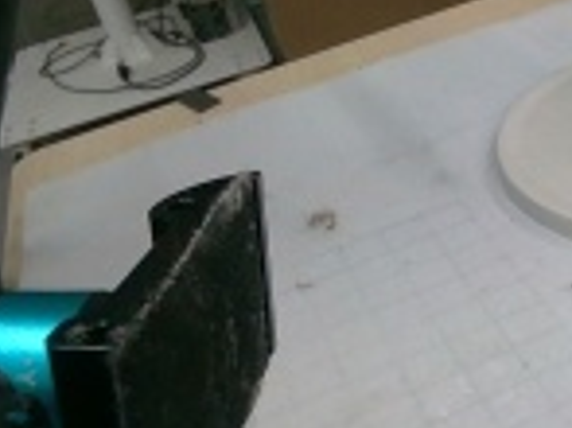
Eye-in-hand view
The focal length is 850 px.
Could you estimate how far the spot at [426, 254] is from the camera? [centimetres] 42.7 cm.
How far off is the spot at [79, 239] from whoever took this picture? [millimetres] 546 mm.
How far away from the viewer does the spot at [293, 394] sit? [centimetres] 37.6 cm.
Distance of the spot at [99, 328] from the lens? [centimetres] 7.6 cm.
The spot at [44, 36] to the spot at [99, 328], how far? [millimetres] 2961 mm.
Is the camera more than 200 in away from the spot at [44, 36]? No.
